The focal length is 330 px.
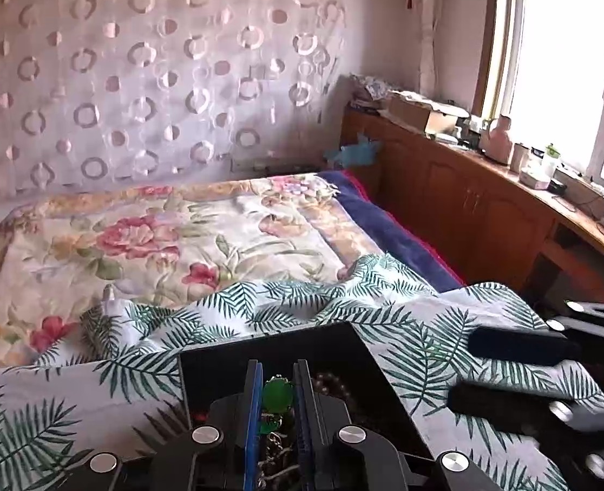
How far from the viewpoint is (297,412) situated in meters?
0.09

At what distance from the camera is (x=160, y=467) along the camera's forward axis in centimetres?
5.8

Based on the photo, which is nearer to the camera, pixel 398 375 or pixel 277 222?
pixel 398 375

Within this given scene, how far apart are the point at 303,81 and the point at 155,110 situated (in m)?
0.90

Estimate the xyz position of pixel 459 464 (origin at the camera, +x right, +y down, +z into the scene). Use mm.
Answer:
(40, 51, 61)

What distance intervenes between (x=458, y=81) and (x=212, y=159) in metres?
1.60

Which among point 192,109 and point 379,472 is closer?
point 379,472

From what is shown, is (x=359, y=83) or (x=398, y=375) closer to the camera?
(x=398, y=375)

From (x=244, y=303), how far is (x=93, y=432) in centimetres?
51.5

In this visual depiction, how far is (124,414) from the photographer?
203mm

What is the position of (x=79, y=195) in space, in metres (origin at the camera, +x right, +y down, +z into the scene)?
(-0.861, -0.224, 1.085)

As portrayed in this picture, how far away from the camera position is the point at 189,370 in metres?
0.20

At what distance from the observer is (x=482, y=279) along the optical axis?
4.479 feet

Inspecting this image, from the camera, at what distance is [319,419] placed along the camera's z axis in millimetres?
84

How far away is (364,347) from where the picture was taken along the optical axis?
224 millimetres

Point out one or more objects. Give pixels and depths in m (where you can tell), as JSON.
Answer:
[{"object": "floral bedspread", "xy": [170, 244], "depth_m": 0.912}, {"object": "wooden counter", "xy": [522, 201], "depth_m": 1.137}, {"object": "green-stone chain necklace", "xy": [277, 396]}, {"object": "black jewelry box", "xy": [305, 347], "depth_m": 0.232}]

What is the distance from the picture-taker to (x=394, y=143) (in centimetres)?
178.1

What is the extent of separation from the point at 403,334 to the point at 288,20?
6.441ft
